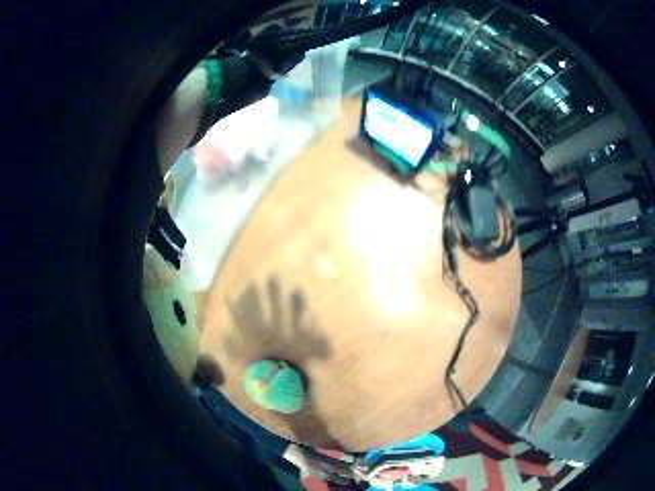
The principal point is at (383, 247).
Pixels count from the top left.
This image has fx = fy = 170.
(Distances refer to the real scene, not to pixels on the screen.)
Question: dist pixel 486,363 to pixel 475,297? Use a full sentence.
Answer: The direct distance between pixel 486,363 and pixel 475,297 works out to 14.4 centimeters.

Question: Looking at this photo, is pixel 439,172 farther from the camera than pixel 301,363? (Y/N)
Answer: Y

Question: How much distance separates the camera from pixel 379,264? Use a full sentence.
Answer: In this image, the depth of pixel 379,264 is roughly 22.5 centimeters.

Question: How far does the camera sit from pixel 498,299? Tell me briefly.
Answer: Pixel 498,299 is at a depth of 25.6 centimeters.

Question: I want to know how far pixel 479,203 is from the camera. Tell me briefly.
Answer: From the lens, pixel 479,203 is about 24.3 centimeters away.

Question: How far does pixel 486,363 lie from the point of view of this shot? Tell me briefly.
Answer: Judging by eye, pixel 486,363 is 23.0 centimeters from the camera.

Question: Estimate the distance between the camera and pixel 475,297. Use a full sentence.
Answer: The estimated depth of pixel 475,297 from the camera is 24.7 centimeters.

